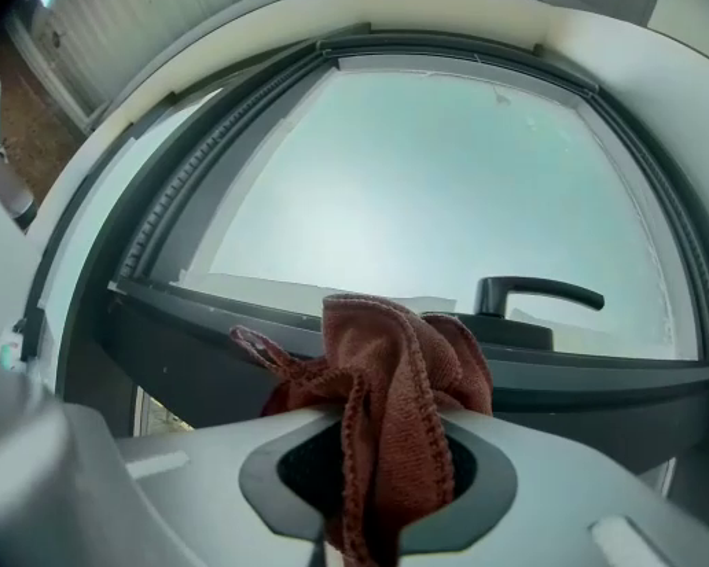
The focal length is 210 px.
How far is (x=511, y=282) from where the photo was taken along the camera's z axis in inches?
5.77

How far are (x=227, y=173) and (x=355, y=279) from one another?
11.62 inches

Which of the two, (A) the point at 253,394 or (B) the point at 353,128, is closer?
(A) the point at 253,394

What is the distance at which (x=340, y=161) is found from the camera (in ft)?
0.981

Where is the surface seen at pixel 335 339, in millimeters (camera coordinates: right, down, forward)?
(-10, 28, 102)

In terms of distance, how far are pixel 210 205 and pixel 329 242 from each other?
0.219 metres

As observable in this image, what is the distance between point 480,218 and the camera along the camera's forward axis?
21.7 cm

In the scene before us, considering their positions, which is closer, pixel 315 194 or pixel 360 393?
pixel 360 393

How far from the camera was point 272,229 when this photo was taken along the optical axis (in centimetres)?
26.6

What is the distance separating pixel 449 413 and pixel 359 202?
9.68 inches

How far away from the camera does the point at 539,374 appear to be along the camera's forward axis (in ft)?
0.266

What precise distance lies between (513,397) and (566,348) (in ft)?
0.462

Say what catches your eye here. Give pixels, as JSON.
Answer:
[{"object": "glass", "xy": [423, 187]}]

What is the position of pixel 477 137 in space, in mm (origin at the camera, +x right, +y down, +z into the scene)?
(203, -258, 282)

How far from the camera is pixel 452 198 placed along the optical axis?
235mm

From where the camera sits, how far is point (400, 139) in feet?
0.990

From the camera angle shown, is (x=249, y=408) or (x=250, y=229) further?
(x=250, y=229)

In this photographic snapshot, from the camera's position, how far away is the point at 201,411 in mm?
122
